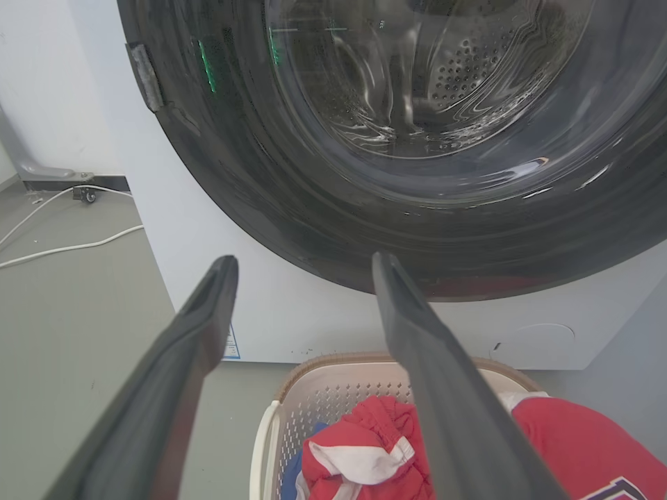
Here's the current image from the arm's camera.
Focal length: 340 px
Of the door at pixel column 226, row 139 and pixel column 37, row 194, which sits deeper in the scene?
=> pixel column 37, row 194
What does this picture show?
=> A gripper is held in front of a white front-loading washing machine, with a basket of red, white and blue laundry on the floor below it.
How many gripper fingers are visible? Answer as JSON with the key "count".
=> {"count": 2}
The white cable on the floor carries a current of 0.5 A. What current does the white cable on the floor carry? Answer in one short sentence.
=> The white cable carries a current of 0.5 A.
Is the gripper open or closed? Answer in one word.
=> Open
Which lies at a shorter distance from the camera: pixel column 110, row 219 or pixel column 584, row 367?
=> pixel column 584, row 367
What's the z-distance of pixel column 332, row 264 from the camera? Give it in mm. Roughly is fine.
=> approx. 343 mm
